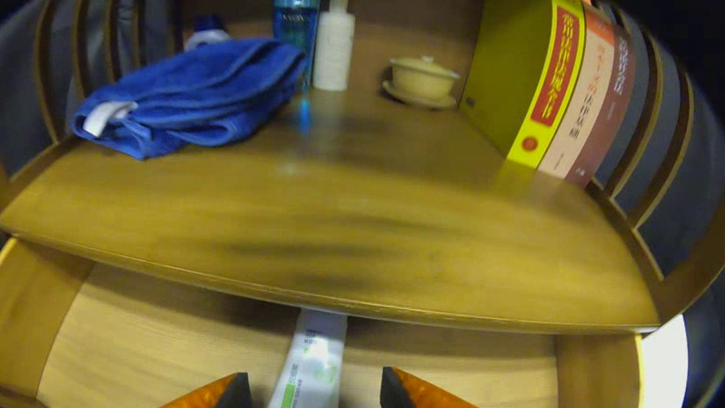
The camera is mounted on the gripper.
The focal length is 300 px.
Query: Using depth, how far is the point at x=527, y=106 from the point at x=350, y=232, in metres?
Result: Best guess: 0.215 m.
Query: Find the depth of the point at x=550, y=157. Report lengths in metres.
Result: Around 0.250 m.
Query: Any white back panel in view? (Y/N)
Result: N
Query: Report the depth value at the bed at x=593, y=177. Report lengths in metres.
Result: I can't spot any bed.
